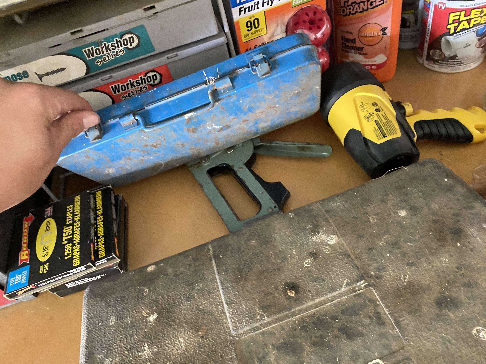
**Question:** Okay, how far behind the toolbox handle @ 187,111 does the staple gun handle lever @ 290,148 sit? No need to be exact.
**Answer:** ~7 cm.

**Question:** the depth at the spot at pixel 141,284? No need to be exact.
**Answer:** ~40 cm.

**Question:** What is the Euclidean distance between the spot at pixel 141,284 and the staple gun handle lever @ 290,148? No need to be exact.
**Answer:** ~24 cm.

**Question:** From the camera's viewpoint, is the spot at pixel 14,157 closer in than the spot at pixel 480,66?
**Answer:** Yes.

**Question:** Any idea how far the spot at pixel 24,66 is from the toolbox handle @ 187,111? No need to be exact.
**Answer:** ~17 cm.

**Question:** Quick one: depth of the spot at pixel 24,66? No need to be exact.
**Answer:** ~44 cm.

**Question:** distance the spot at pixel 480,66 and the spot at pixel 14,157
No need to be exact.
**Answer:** ~55 cm.

